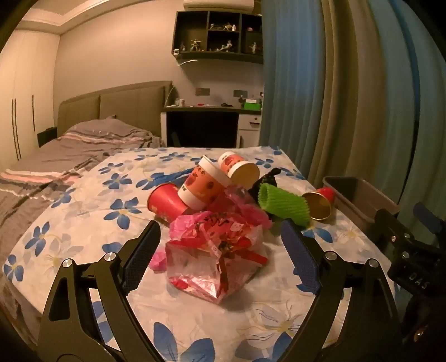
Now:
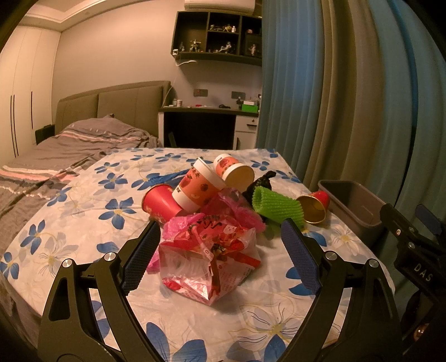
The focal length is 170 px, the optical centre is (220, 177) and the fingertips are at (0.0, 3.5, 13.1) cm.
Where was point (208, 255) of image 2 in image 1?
[216, 252]
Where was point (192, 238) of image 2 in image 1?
[200, 236]
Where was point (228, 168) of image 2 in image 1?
[233, 166]
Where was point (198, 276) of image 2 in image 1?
[206, 274]
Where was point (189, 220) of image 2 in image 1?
[196, 218]
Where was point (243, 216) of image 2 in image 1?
[250, 213]
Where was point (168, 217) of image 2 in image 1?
[174, 216]
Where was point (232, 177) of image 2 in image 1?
[237, 174]
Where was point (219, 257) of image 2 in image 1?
[226, 255]
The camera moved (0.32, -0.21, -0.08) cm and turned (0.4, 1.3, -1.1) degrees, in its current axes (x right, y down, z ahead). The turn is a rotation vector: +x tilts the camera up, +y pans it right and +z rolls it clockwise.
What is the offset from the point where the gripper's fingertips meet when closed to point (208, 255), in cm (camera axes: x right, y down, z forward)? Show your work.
Same point in image 1: (216, 252)
Lens distortion: small
Without the rotation = (216, 252) rotated by (-0.4, -1.3, 1.1) degrees = (211, 253)
Disparity in x = 211 - 208 = 3 px, too small to triangulate
Depth by eye ≈ 15.9 cm
Right of the camera ≈ -1.3 cm
Down from the camera ≈ 7.9 cm
From the fingertips = (right, down, depth) - fingertips = (-1.3, 7.9, 15.9) - (0.0, 3.5, 13.1) = (-1.3, 4.4, 2.8) cm
Is that point where the fingertips would close? no
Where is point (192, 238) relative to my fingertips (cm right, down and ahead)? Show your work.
Same point in image 1: (200, 236)
Lens distortion: small
Without the rotation = (200, 236) rotated by (-0.4, -1.3, 1.1) degrees = (195, 237)
Disparity in x = 195 - 192 = 3 px, too small to triangulate
Depth by eye ≈ 18.8 cm
Right of the camera ≈ -3.3 cm
Down from the camera ≈ 7.1 cm
From the fingertips = (right, down, depth) - fingertips = (-3.3, 7.1, 18.8) - (0.0, 3.5, 13.1) = (-3.3, 3.6, 5.7) cm
Is that point where the fingertips would close? no
